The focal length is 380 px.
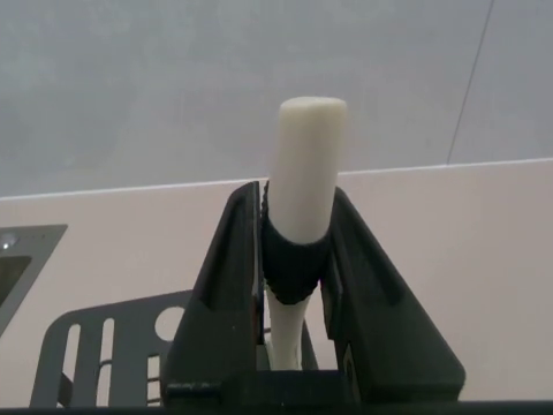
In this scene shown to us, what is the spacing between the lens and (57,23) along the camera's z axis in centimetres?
42.8

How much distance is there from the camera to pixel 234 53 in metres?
0.467

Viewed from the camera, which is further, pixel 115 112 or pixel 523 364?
pixel 115 112

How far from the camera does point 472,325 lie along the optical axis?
37.4cm

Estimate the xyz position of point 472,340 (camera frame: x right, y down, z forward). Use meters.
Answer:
(0.186, 0.127, 0.361)

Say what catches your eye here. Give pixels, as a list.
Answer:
- cream-white handle (308,161)
- dark slotted holder (110,353)

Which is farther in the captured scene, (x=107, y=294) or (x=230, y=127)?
(x=230, y=127)

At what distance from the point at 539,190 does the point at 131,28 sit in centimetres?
59.4

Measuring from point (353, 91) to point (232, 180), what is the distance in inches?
8.59

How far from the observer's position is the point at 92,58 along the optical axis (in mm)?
455

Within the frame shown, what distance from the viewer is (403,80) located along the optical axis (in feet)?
1.664

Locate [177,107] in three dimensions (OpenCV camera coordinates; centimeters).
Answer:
(-13.5, -13.6, 50.6)

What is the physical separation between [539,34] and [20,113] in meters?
0.684

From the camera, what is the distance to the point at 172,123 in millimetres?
519

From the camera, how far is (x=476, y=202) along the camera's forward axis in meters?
0.532

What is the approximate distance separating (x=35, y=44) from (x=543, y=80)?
66.1cm

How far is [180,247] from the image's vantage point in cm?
46.6
